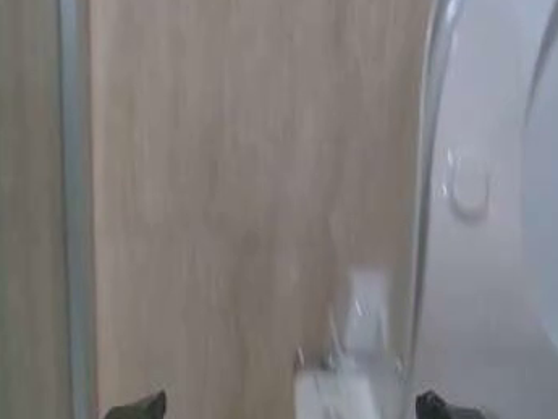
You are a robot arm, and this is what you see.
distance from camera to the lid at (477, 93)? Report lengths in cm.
47.3 centimetres
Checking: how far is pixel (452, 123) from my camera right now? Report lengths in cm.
46.6 centimetres
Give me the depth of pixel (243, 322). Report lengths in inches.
30.9 inches
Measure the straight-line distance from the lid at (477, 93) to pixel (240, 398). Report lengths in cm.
49.3 centimetres
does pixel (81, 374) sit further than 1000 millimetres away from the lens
no
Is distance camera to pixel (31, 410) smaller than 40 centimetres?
no
